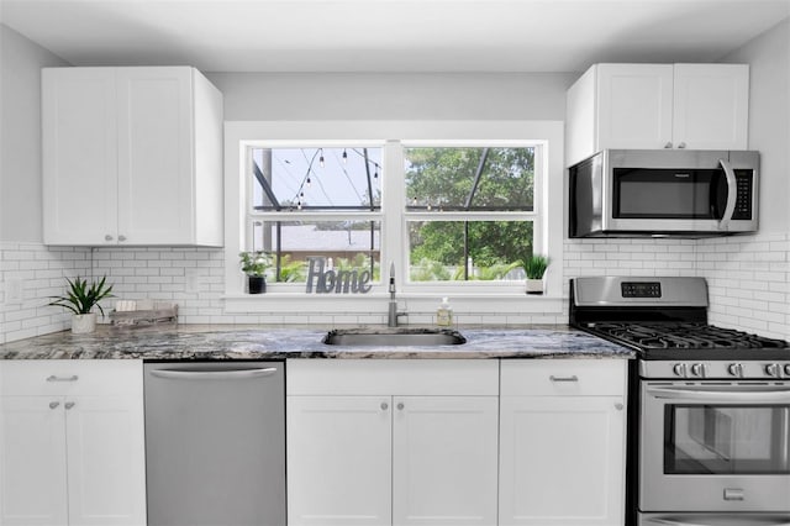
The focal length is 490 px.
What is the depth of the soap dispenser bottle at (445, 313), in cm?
285.0
